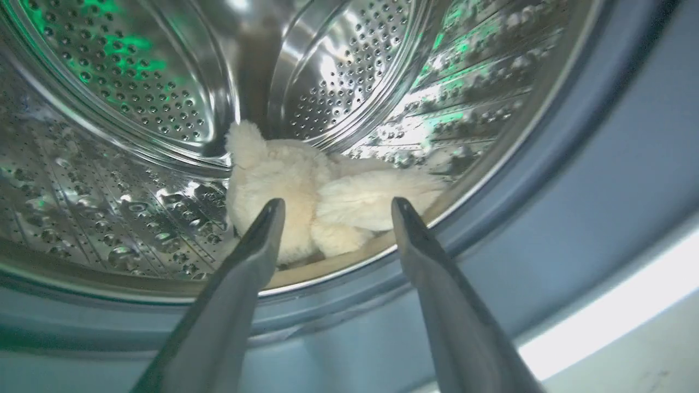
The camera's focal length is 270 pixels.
How far away does point <455, 252> sit from the point where this was shot?

About 17.2cm.

depth from camera for point <517, 163>

It's 16.2cm away.

How far off is point <380, 303> from point <501, 211>?

Estimated: 9.4cm.

i need the depth for point <501, 211>

The depth is 16.2cm.

Between point <159, 333> and point <521, 121>, which is at greater depth?

Point <521, 121>, I'd say.

How far does point <513, 191> lie from the point of view of this shot?

The depth is 16.0cm.

What's the depth to point <380, 303>?

16.8cm, roughly.

